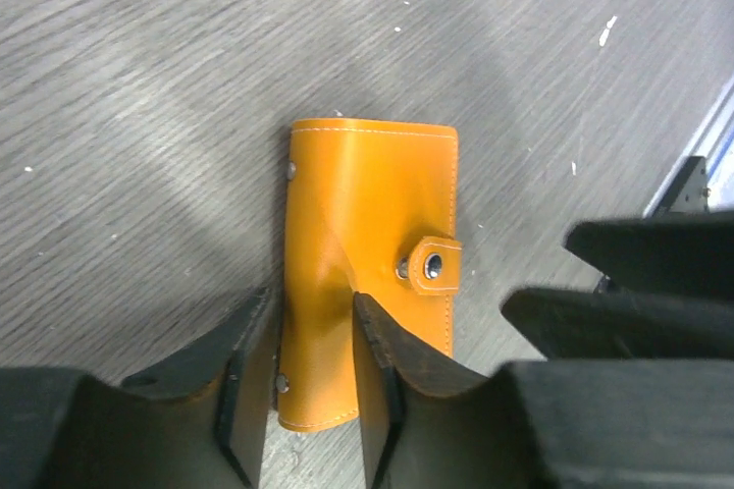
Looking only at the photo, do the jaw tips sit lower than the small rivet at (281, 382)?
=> No.
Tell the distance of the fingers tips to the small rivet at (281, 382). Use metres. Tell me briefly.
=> The gap from the gripper tips to the small rivet at (281, 382) is around 0.031 metres.
